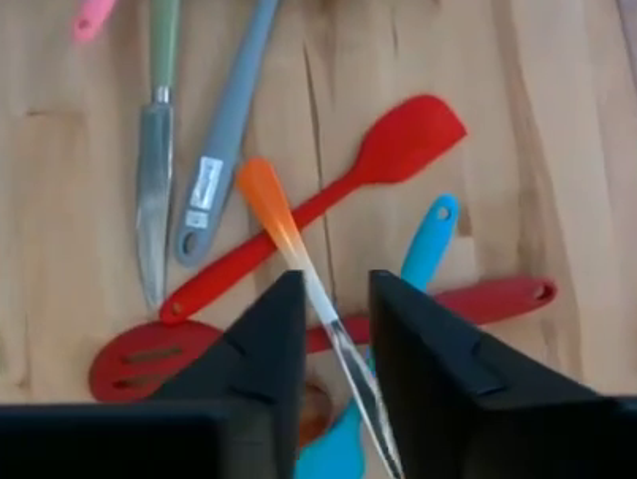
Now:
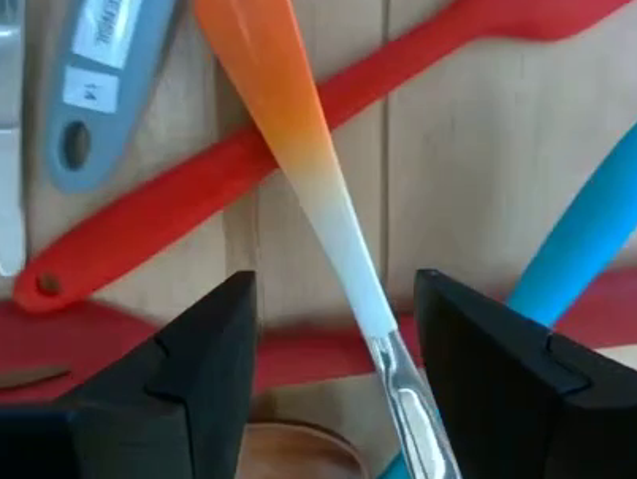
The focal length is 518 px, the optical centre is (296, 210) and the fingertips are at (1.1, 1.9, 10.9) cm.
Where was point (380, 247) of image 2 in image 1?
[330, 283]
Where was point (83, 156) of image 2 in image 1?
[192, 248]
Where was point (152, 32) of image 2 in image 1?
[221, 194]
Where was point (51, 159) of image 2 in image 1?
[178, 250]
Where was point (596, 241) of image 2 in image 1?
[422, 266]
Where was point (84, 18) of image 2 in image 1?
[194, 191]
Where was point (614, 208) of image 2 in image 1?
[425, 255]
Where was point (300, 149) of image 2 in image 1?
[284, 237]
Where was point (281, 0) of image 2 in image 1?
[273, 177]
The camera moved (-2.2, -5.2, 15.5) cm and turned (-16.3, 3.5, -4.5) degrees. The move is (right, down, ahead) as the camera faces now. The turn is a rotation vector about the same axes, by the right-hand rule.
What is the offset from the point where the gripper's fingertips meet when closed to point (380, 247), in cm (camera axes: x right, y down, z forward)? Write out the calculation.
In image 1: (330, 283)
Lens distortion: small
With the camera's turn undone = (330, 283) rotated by (16.3, -3.5, 4.5) degrees = (298, 136)
Shift in y = 136 - 247 = -111 px
Pixels from centre = 136 - 210 = -74 px
Depth = (focal length · move down - pixels from centre · move ahead) / shift = (518 · (-5.2) - (-74) · 15.5) / (-111) = (-2693.6 - (-1147)) / (-111) = -1546.6 / (-111) = 13.9 cm
Right of the camera = (x - centre x) · depth / focal length = (380 - 296) · 13.9 / 518 = 2.3 cm
Down from the camera = (y - centre y) · depth / focal length = (247 - 210) · 13.9 / 518 = 1.0 cm
Offset = (right, down, depth) - fingertips = (2.3, 1.0, 13.9) - (1.1, 1.9, 10.9) = (1.2, -0.9, 3.0) cm
If I closed now, would that point be between the fingertips? no
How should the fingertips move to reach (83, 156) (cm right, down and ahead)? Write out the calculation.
In image 1: (192, 248)
Lens distortion: small
With the camera's turn undone = (192, 248) rotated by (16.3, -3.5, 4.5) degrees = (159, 88)
Shift in x = 159 - 83 = 76 px
Pixels from centre = 159 - 296 = -137 px
Depth = (focal length · move right - pixels from centre · move ahead) / shift = (518 · (-2.2) - (-137) · 15.5) / 76 = (-1139.6 - (-2123.5)) / 76 = 983.9 / 76 = 12.9 cm
Right of the camera = (x - centre x) · depth / focal length = (83 - 296) · 12.9 / 518 = -5.3 cm
Down from the camera = (y - centre y) · depth / focal length = (156 - 210) · 12.9 / 518 = -1.3 cm
Offset = (right, down, depth) - fingertips = (-5.3, -1.3, 12.9) - (1.1, 1.9, 10.9) = (-6.4, -3.2, 2.0) cm
If I closed now, would that point be between the fingertips? no
